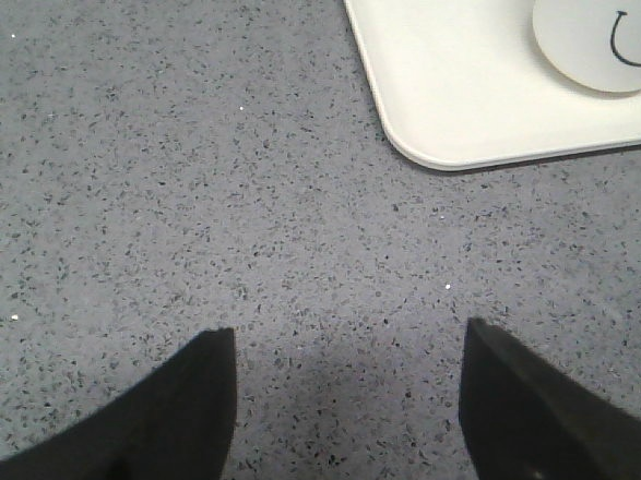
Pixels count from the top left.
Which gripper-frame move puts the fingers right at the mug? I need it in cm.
right 13, up 7, forward 18
